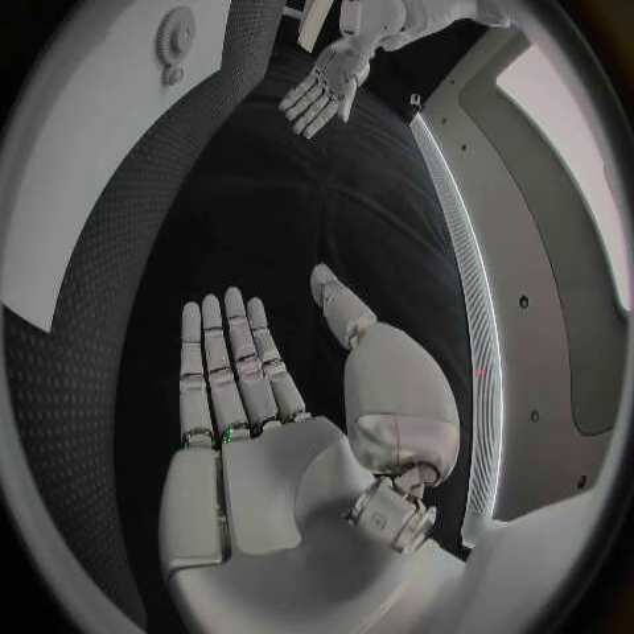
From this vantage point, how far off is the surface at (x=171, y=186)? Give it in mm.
Approx. 190 mm.
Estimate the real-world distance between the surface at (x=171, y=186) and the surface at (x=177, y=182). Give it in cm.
Approx. 1.9 cm.
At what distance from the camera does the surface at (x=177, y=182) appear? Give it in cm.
Approx. 20.3 cm.
